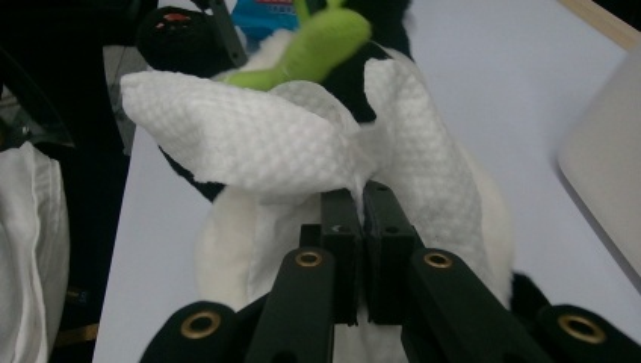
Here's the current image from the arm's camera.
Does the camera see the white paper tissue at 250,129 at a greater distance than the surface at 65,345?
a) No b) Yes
a

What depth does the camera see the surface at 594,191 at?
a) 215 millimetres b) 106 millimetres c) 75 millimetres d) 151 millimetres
a

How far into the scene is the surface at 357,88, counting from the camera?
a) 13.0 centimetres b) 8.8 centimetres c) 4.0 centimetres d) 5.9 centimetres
a

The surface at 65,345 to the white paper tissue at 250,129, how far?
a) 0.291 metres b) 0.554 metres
a

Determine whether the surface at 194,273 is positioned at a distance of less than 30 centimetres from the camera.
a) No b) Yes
b

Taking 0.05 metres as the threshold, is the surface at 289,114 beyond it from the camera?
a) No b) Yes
b

